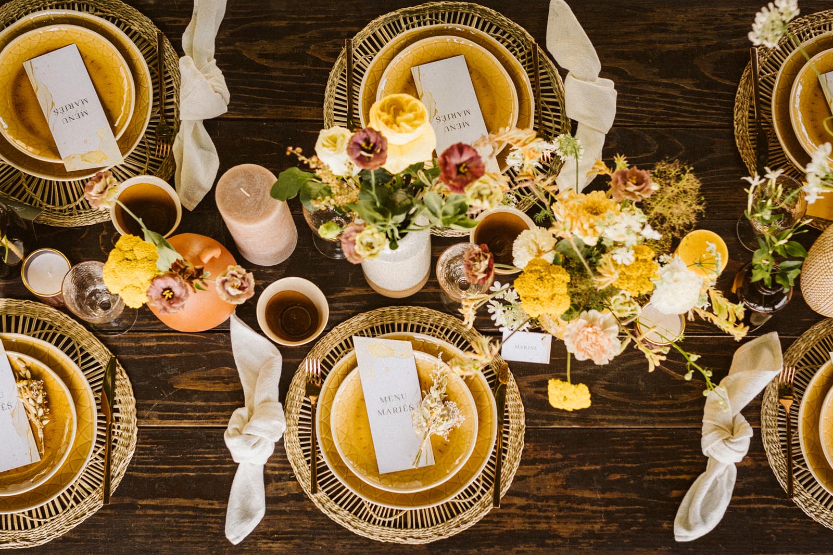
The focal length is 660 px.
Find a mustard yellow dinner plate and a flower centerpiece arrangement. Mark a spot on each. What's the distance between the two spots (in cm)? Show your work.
Mustard yellow dinner plate: pixel (444, 487), depth ≈ 102.6 cm
Flower centerpiece arrangement: pixel (158, 263), depth ≈ 80.9 cm
Offset in the image plane ≈ 49.9 cm
Depth offset = 102.6 - 80.9 = 21.7 cm
Straight-line distance = sqrt(offset in the image plane^2 + depth offset^2) = sqrt(49.9^2 + 21.7^2) = 54.4 cm
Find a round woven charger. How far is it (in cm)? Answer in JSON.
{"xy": [374, 513], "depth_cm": 103.9}
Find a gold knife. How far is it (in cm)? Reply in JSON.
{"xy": [108, 420], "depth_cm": 101.3}
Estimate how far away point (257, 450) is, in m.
0.99
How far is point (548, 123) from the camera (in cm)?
109.2
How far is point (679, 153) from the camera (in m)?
1.14
